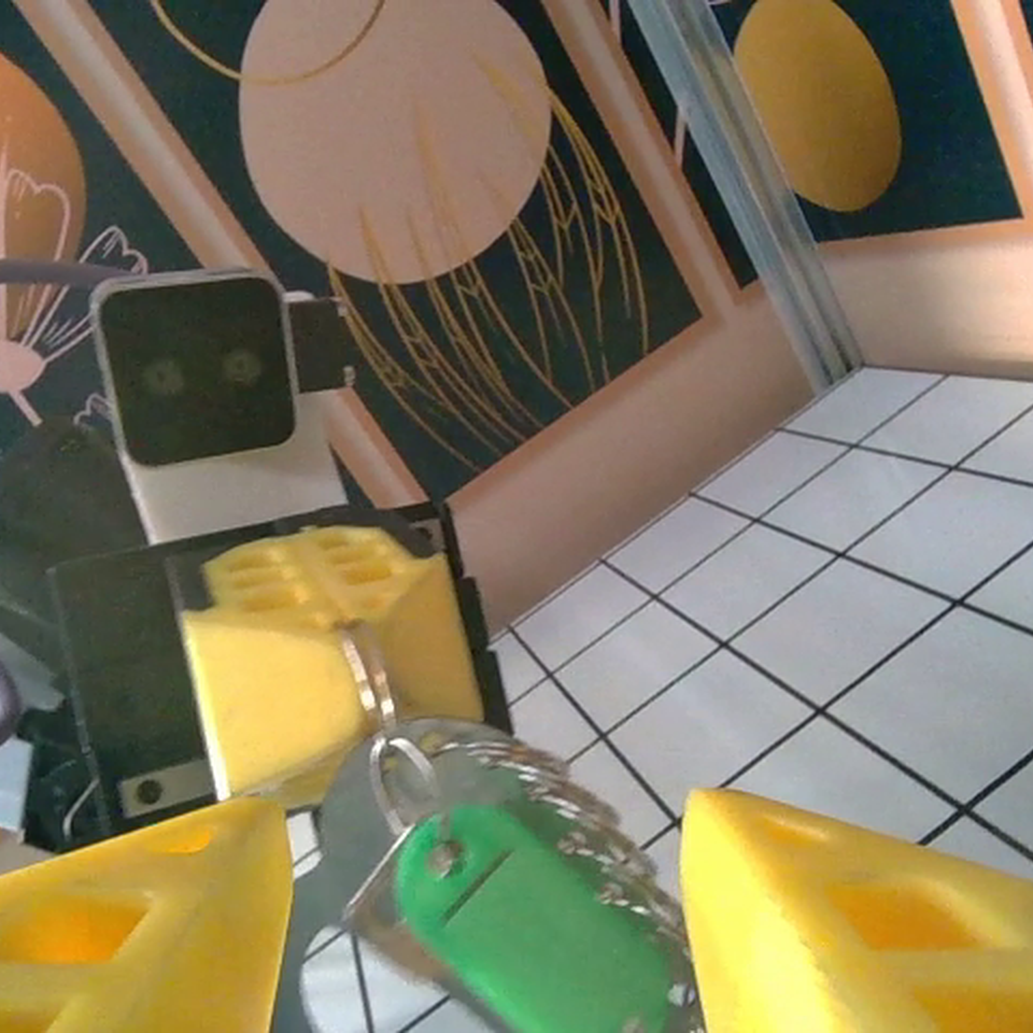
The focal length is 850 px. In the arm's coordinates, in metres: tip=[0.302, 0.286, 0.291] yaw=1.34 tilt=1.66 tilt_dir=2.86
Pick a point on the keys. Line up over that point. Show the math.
Keys: pixel (521, 915)
Where the gripper would land: below the image
Error right in the image ≈ -0.009 m
Error up in the image ≈ 0.017 m
Image right, in the arm's axes = (cos(yaw), sin(yaw)) = (cos(1.34), sin(1.34)) = (0.229, 0.973)
Image up, in the arm's axes = (-sin(yaw), cos(yaw)) = (-0.973, 0.229)
Move = error right × image right + error up × image up = -0.009 × (0.229, 0.973) + 0.017 × (-0.973, 0.229) = (-0.019, -0.005) m
Goal = tip + move = (0.302, 0.286) + (-0.019, -0.005) = (0.283, 0.281) m
Length of the move = √((-0.019)² + (-0.005)²) = 0.01965 m
Lined up to begin with (within 0.02 m)? 0.01965 < 0.02, so yes
